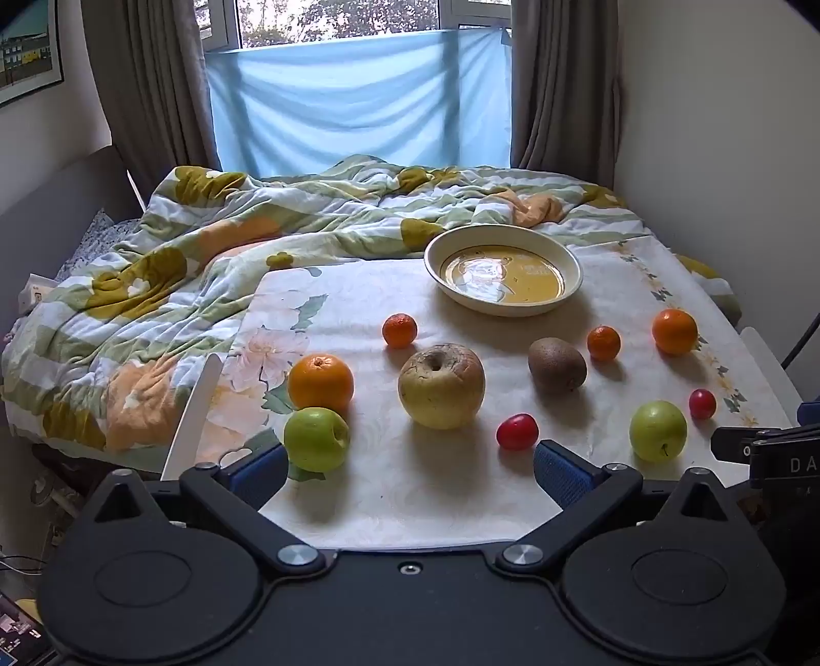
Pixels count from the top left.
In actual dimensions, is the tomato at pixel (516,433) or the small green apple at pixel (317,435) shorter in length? The tomato
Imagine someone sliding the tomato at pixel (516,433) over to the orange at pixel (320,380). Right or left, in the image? Left
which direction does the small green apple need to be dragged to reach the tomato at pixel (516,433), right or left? Right
